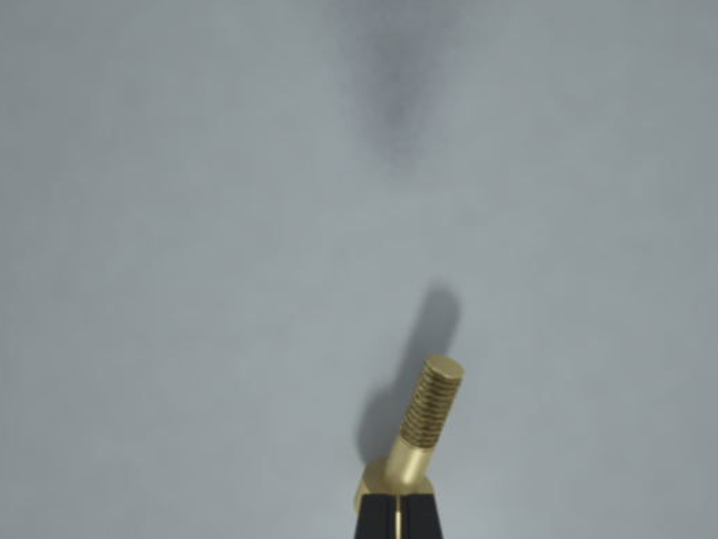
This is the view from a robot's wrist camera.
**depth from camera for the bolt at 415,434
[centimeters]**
19.3 cm

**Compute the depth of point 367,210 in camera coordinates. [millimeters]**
191 mm

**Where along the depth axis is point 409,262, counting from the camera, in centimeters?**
19.6 cm

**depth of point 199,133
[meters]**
0.188 m

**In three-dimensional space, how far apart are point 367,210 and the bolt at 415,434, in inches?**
3.4 in

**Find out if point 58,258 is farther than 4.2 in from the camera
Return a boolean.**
True

